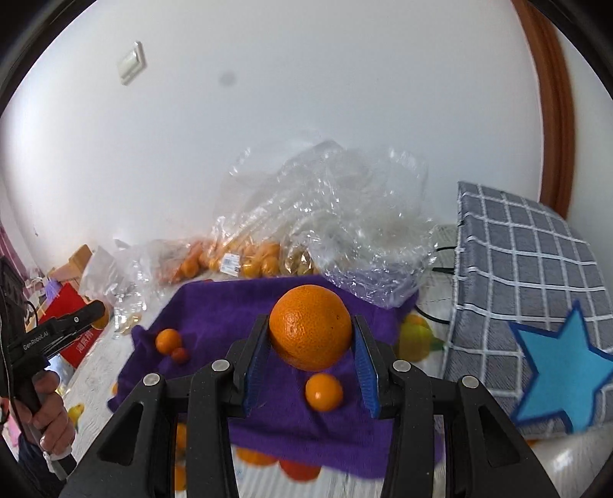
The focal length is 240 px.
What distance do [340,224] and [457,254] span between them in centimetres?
16.2

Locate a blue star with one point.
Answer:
[564,370]

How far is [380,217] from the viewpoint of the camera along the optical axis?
0.271 meters

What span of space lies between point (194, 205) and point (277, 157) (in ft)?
0.769

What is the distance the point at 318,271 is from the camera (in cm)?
33.8

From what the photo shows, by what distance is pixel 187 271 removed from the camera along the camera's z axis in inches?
17.73

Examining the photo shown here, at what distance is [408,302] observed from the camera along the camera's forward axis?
9.82 inches

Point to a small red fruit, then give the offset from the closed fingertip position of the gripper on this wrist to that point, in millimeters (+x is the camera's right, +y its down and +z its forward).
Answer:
(180, 354), offset (-171, 86, 126)

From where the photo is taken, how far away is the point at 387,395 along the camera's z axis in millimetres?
68

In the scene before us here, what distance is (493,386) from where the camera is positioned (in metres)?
0.133

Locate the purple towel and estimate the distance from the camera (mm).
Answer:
(215,318), 327 mm

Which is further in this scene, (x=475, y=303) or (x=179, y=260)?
(x=179, y=260)

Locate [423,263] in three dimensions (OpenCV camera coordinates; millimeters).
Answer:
(121, 3, 236)

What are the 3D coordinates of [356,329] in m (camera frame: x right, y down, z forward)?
(0.021, 0.032, 0.106)

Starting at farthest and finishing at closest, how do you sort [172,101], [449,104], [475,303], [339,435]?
[172,101] → [449,104] → [475,303] → [339,435]

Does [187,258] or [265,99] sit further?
[187,258]

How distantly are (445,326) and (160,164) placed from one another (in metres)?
0.616

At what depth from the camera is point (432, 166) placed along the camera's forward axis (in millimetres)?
349

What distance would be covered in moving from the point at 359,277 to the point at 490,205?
21.4 centimetres

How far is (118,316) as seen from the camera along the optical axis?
1.158ft
